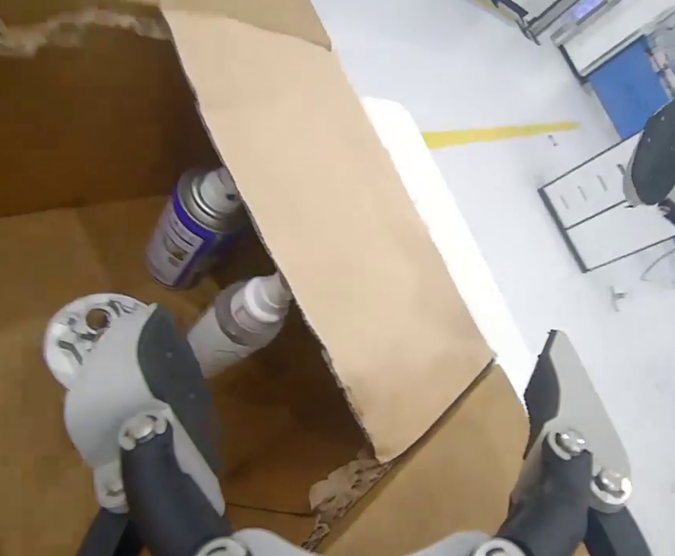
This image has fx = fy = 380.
Query: Estimate depth: the blue-labelled spray can at x=194, y=228. Reply in plain English.
Result: The distance between the lens and the blue-labelled spray can at x=194, y=228 is 22.1 cm.
Query: The grey bottle at x=236, y=325 and the surface at x=91, y=389: which is further from the camera? Reply in plain English.
Result: Depth comparison of the grey bottle at x=236, y=325 and the surface at x=91, y=389: the farther is the grey bottle at x=236, y=325.
Query: Find the distance between the blue-labelled spray can at x=194, y=228 and the surface at x=485, y=116. Reply in plain English.
Result: Measured point to point, the blue-labelled spray can at x=194, y=228 and the surface at x=485, y=116 are 299.1 cm apart.
Query: Find the depth of the surface at x=485, y=116. Reply in plain English.
Result: In camera coordinates, the surface at x=485, y=116 has a depth of 274.9 cm.
Query: camera to the surface at x=385, y=502 distance pls
Reply in plain English.
Result: Along the camera's viewing axis, the surface at x=385, y=502 is 14.5 cm out.
